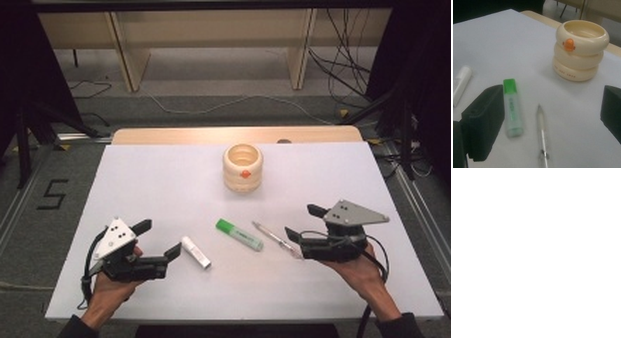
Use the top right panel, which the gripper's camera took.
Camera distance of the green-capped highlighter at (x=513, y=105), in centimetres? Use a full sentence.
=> Along the camera's viewing axis, the green-capped highlighter at (x=513, y=105) is 25.4 centimetres out.
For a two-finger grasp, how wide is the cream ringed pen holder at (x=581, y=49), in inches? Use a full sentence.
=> To fit around the cream ringed pen holder at (x=581, y=49), the fingers should spread 3.8 inches.
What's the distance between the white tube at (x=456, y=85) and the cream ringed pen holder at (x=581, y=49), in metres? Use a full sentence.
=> Measured point to point, the white tube at (x=456, y=85) and the cream ringed pen holder at (x=581, y=49) are 0.231 metres apart.
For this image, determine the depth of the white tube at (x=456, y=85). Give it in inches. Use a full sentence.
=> The distance between the lens and the white tube at (x=456, y=85) is 10.7 inches.
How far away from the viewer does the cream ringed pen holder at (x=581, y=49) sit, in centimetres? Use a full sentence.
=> From where the picture was taken, the cream ringed pen holder at (x=581, y=49) is about 26.6 centimetres away.
